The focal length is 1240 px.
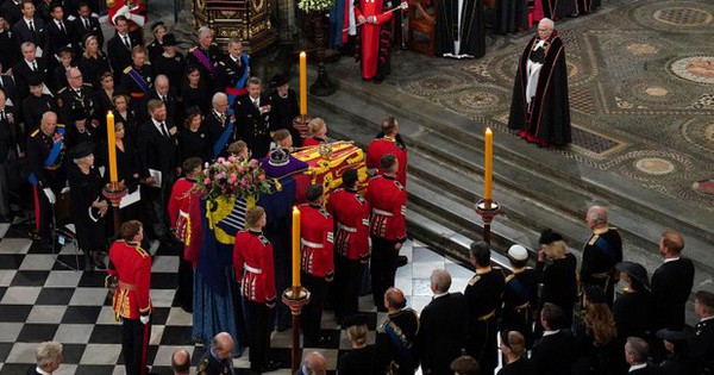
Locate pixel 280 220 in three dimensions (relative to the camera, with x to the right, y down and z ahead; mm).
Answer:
(-725, 315, 11742)

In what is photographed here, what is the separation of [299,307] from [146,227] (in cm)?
420

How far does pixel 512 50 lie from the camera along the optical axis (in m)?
17.7

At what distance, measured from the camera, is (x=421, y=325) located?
1060cm

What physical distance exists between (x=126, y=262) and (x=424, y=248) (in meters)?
3.93

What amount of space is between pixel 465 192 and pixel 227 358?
508 cm

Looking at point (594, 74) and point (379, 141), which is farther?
point (594, 74)

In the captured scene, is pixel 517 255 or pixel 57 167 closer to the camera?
pixel 517 255

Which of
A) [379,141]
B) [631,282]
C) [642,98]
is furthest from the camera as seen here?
[642,98]

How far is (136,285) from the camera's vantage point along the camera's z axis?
36.4 feet

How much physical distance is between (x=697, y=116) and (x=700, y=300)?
19.7ft

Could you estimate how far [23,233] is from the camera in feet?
46.7

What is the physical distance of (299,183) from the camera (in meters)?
11.8

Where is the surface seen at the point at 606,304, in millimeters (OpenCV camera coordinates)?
(2061, 964, 10281)

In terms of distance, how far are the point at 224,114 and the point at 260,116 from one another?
0.53 m

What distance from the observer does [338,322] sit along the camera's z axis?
12.6m

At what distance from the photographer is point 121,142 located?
13211mm

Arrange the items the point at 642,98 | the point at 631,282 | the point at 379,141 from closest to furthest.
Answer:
1. the point at 631,282
2. the point at 379,141
3. the point at 642,98

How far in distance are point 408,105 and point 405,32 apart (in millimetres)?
2353

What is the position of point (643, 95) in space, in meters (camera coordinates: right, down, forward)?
(3.73, -1.19, 16.20)

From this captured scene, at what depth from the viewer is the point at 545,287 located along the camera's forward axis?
11148 millimetres

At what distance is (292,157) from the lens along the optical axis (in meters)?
11.9

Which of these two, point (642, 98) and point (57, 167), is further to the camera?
point (642, 98)
